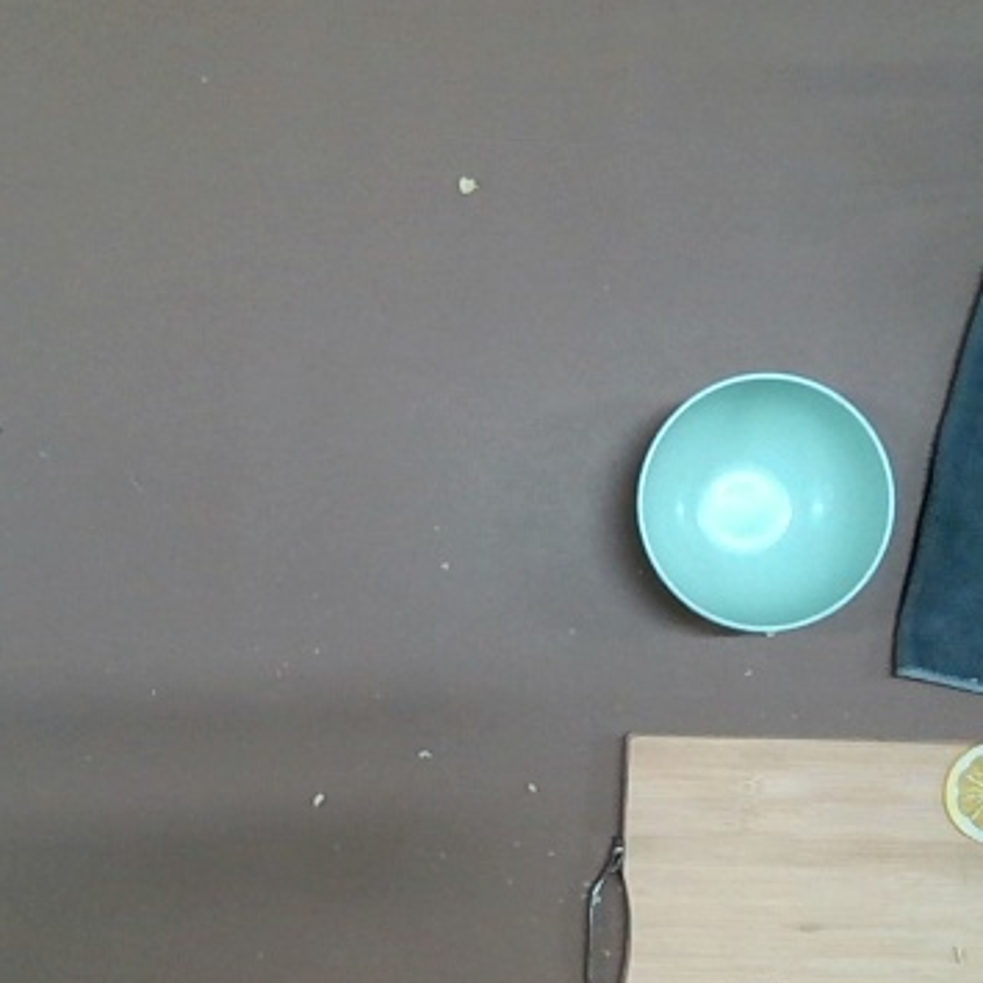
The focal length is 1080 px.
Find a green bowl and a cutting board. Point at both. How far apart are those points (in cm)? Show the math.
Green bowl: pixel (765, 483), depth: about 59.2 cm
Cutting board: pixel (796, 865), depth: about 60.3 cm
Gap across the image: about 21.5 cm
Depth gap = 60.3 - 59.2 = 1.1 cm
Straight-line distance = sqrt(gap across the image^2 + depth gap^2) = sqrt(21.5^2 + 1.1^2) = 21.5 cm
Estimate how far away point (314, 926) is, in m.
0.617
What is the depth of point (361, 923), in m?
0.617
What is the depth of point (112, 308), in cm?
60.3
